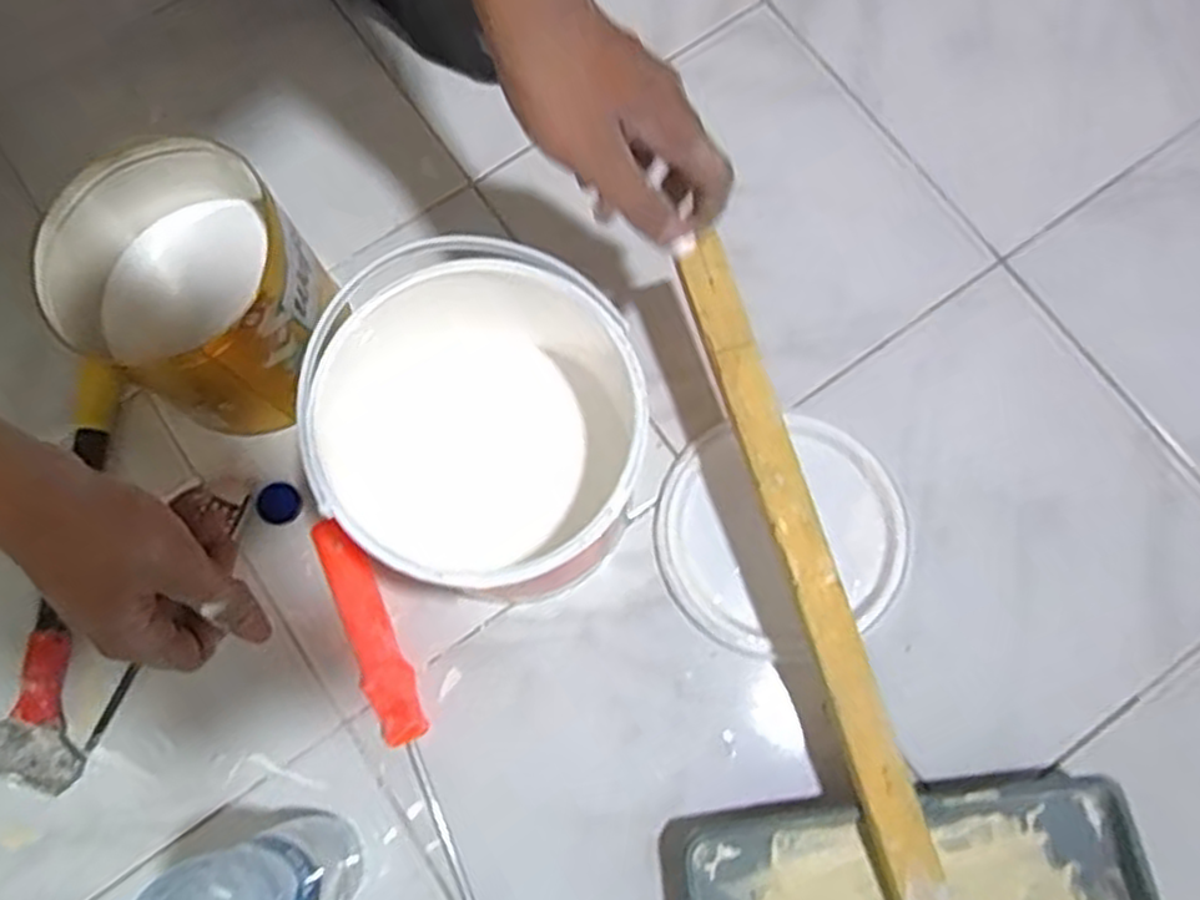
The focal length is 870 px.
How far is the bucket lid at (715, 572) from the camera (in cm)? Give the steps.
Edge pixels: (652, 533), (910, 535)
True size ~ 18.3 cm
Apparent size = sqrt((910 - 652)**2 + (535 - 533)**2) = 258 px
Depth = focal length * true size / apparent size = 870 * 18.3 / 258 = 61.7 cm
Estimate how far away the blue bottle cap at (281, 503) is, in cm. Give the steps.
Edge pixels: (254, 503), (303, 503)
True size ~ 3.5 cm
Apparent size = 303 - 254 = 49 px
Depth = focal length * true size / apparent size = 870 * 3.5 / 49 = 62.1 cm
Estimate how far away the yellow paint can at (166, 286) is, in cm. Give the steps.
Edge pixels: (53, 201), (306, 346)
True size ~ 19.8 cm
Apparent size = sqrt((306 - 53)**2 + (346 - 201)**2) = 292 px
Depth = focal length * true size / apparent size = 870 * 19.8 / 292 = 59.0 cm
